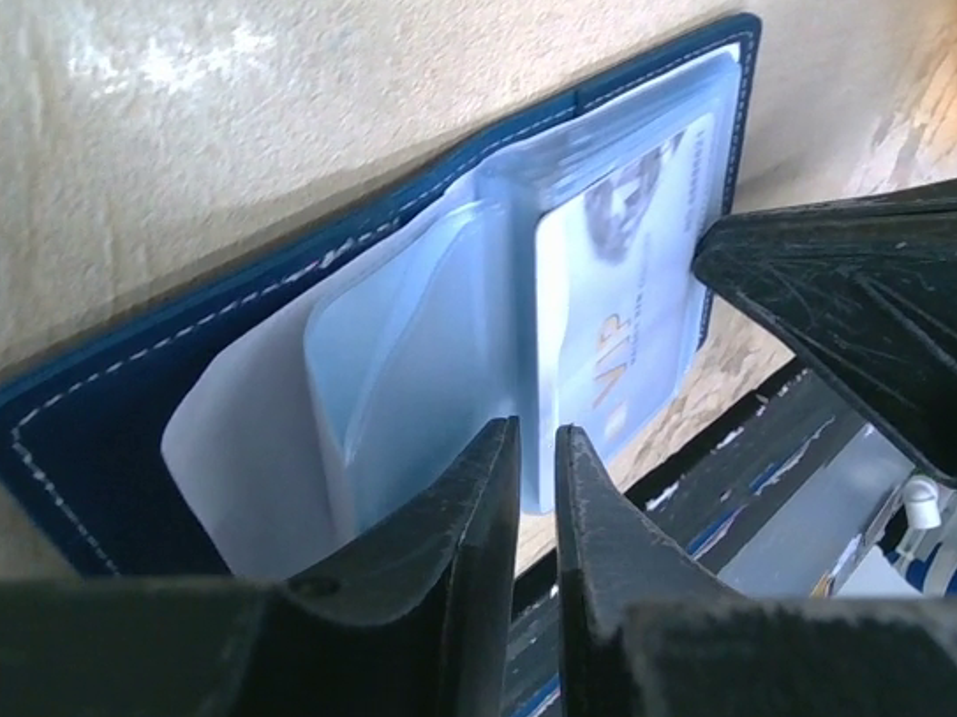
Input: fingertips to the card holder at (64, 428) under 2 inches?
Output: no
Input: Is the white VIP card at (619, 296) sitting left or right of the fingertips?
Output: right
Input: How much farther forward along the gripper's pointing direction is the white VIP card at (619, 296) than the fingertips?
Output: 30 millimeters
